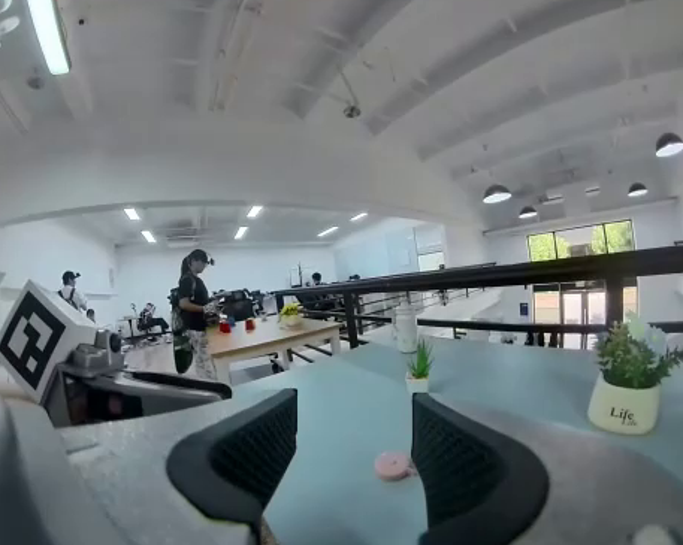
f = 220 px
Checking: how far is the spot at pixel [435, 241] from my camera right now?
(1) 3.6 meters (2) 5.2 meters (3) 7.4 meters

(2)

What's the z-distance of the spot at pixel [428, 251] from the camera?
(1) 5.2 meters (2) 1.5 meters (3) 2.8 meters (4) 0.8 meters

(1)

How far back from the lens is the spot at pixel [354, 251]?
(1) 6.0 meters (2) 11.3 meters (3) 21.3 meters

(1)

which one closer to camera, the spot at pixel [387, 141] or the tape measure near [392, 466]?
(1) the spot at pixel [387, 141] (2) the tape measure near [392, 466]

(2)

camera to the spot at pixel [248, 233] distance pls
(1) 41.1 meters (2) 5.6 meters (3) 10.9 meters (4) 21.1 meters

(2)

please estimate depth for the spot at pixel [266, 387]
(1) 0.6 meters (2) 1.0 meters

(1)

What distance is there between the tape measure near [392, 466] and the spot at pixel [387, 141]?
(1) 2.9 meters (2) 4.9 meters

(2)

